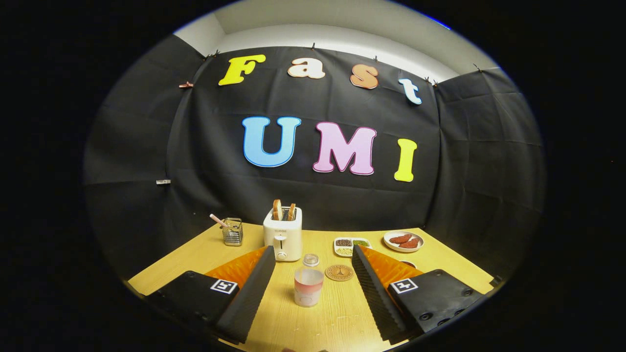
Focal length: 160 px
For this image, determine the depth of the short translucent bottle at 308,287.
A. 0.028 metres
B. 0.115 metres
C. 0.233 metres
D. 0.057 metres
C.
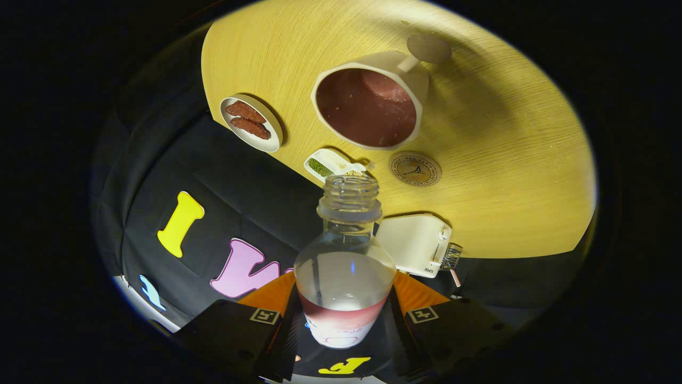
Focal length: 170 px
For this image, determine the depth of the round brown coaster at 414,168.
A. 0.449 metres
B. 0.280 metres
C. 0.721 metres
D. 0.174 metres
B.
